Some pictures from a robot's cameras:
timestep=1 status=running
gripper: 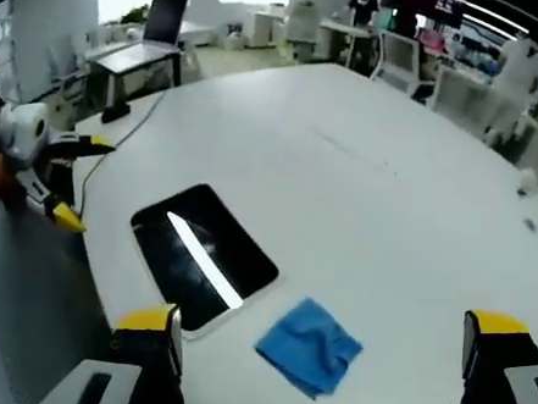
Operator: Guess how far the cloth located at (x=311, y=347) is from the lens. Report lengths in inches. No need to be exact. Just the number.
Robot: 10
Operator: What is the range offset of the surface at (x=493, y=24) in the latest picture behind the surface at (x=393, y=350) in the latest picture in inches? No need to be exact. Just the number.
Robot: 96
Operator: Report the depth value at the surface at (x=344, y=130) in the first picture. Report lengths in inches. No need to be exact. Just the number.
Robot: 26
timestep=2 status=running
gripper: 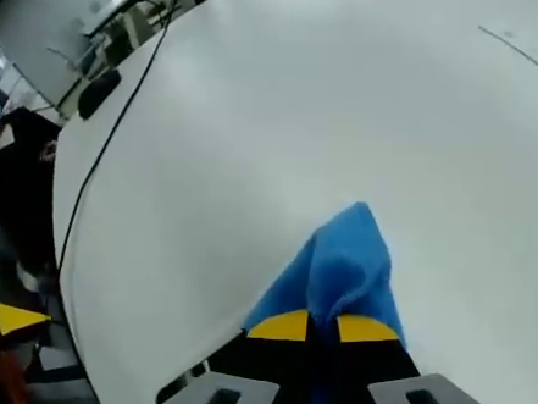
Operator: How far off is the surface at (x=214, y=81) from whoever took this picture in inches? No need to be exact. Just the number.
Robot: 10
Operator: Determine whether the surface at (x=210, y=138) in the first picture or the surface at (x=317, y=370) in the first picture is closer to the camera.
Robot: surface at (x=317, y=370) in the first picture
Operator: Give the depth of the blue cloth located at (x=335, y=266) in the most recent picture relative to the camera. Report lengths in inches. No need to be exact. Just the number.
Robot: 4
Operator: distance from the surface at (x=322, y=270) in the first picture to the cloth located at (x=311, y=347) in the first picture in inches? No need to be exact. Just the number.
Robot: 5
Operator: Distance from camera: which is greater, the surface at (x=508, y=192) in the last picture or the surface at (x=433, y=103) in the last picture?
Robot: surface at (x=433, y=103) in the last picture
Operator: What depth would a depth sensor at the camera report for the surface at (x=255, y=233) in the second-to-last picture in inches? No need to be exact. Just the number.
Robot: 16
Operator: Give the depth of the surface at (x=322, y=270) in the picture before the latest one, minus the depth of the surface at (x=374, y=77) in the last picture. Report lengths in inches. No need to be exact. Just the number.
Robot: 7
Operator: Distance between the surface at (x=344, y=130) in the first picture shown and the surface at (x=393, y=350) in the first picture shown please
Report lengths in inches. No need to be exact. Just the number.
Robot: 22
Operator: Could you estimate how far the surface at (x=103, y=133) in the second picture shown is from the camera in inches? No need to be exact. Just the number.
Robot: 12
